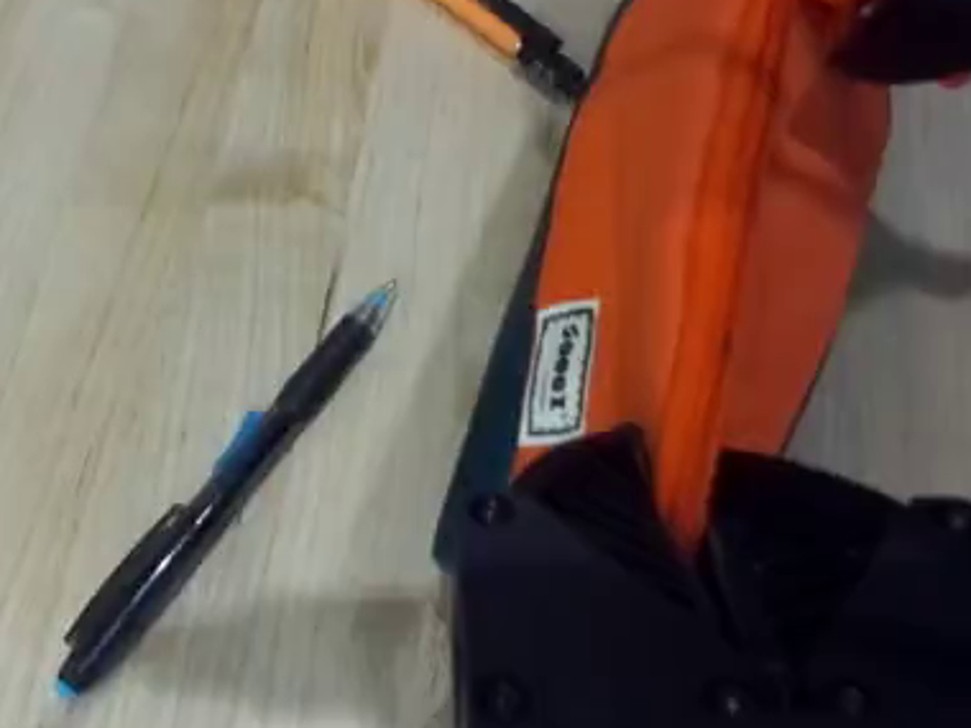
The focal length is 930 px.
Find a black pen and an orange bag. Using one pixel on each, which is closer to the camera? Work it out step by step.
Black pen: at (126, 606), depth ≈ 25.0 cm
Orange bag: at (716, 177), depth ≈ 20.1 cm
Depths: 20.1 < 25.0
Answer: orange bag
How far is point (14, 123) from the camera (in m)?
0.32
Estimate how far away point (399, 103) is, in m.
0.31
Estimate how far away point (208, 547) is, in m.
0.26
